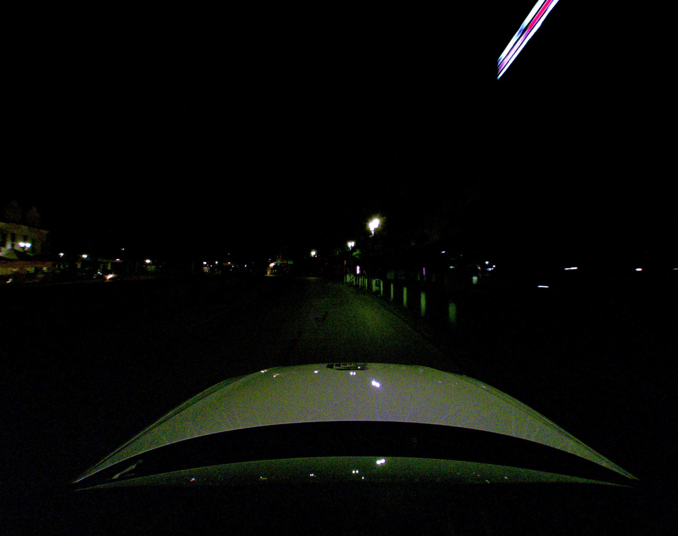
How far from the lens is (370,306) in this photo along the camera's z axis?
1046cm

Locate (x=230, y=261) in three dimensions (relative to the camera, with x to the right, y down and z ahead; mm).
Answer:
(-29559, -1199, 66157)

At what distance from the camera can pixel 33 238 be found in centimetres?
3651

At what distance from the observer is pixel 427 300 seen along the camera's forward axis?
11.4 metres

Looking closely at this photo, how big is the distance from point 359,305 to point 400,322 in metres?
3.68

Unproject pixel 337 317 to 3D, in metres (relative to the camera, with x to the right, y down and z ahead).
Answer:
(-0.20, 1.63, 8.17)

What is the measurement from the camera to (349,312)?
9269 mm

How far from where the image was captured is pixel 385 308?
9.90m

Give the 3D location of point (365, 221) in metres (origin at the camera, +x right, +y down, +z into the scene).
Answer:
(2.80, -5.90, 33.34)

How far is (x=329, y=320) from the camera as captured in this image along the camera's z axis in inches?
302

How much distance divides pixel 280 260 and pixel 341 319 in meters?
65.6

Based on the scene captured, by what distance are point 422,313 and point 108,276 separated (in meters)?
64.4

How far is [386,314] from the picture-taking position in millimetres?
8563

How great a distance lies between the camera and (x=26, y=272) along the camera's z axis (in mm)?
25418

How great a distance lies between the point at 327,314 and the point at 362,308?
1769mm

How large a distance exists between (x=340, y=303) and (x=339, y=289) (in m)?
7.21

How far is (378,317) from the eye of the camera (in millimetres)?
8040
